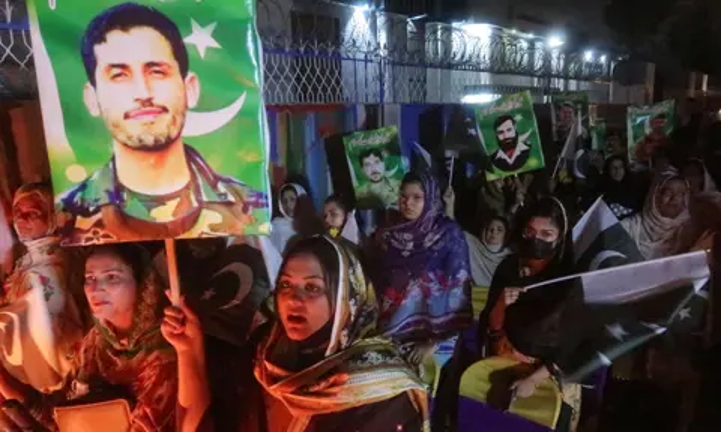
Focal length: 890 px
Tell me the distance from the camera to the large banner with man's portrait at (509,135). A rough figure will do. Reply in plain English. 4.7 m or so.
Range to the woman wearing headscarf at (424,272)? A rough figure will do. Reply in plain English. Its depth is about 4.5 m.
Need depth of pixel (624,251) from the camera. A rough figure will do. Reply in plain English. 4.4 m from the camera.
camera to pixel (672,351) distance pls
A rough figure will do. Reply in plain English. Somewhere near 4.4 m.
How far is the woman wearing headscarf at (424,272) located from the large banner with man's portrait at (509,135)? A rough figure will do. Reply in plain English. My estimate is 0.9 m.
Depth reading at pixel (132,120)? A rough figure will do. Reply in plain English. 3.5 m from the camera.
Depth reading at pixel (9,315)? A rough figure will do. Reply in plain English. Somewhere near 4.0 m.
